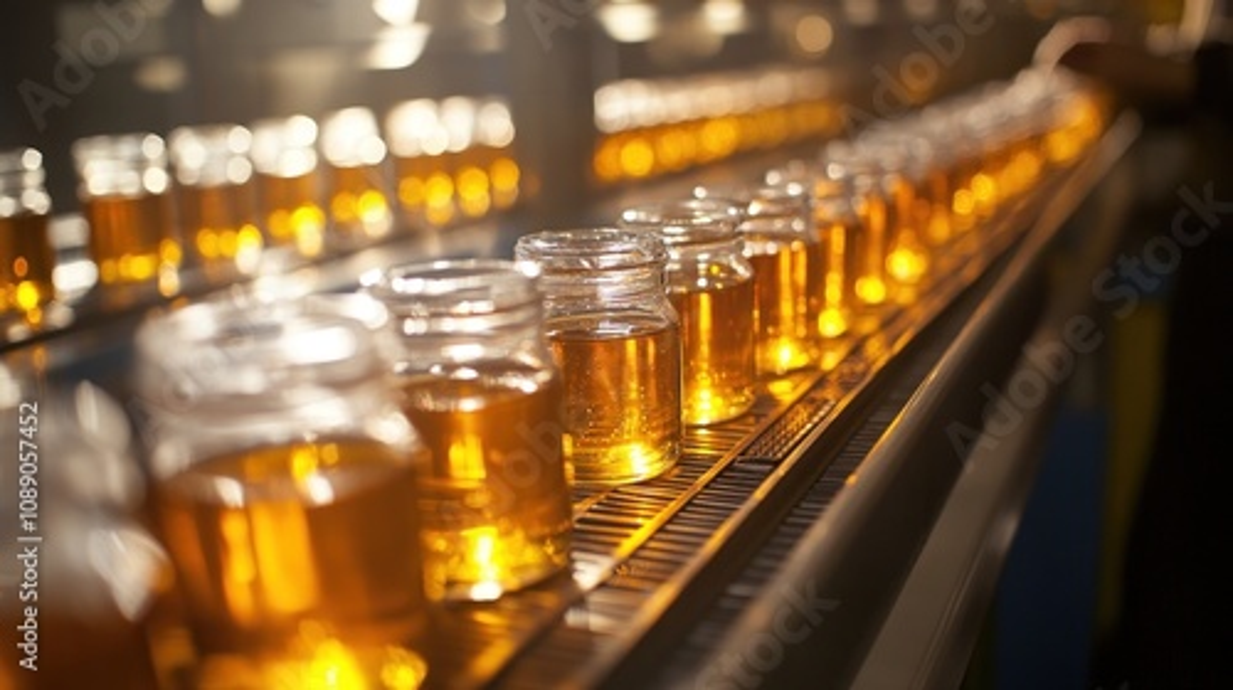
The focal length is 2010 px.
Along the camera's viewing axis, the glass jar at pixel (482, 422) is 0.65 metres out.
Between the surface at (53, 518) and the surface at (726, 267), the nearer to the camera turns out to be the surface at (53, 518).
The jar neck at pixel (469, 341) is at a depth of 0.67 metres.
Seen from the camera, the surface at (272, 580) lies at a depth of 0.58 metres.
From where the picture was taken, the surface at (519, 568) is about 0.66 metres away.
